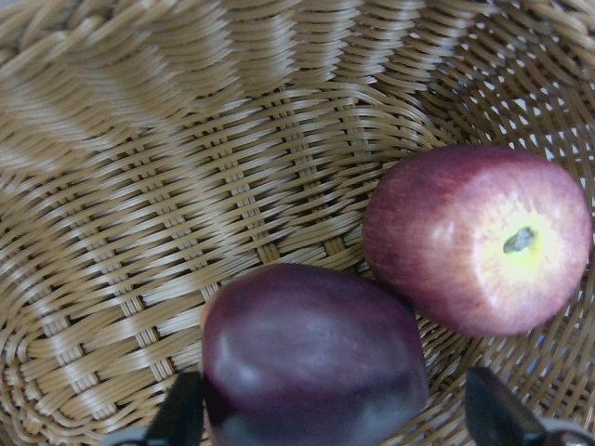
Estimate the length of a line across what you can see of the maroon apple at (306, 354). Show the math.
Physical span ~ 8.0 cm
Opposite edges: (203, 354), (422, 354)
Span in pixels = 422 - 203 = 219 px
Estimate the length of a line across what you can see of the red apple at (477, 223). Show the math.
Physical span ~ 7.4 cm
Opposite edges: (477, 146), (477, 335)
Span in pixels = 335 - 146 = 189 px
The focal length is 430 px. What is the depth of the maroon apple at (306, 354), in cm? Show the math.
Depth = focal length * physical span / span in pixels = 430 * 8.0 / 219 = 15.7 cm
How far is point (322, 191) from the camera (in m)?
0.206
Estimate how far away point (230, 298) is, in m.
0.156
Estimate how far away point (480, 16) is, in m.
0.160
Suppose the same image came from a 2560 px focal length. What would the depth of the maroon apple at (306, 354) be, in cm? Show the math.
Depth = focal length * physical span / span in pixels = 2560 * 8.0 / 219 = 93.5 cm
